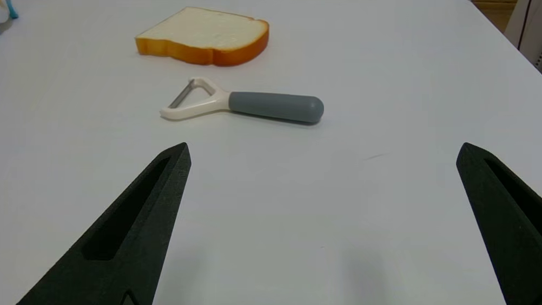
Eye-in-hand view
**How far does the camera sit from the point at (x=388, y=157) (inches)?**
10.6 in.

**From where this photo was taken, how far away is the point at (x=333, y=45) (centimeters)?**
40.3 cm.

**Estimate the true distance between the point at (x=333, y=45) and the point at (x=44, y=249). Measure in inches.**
13.2 in.

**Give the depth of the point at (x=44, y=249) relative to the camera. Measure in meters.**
0.218 m.

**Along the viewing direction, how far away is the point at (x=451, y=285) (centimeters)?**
19.3 cm.

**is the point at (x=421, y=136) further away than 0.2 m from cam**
Yes.

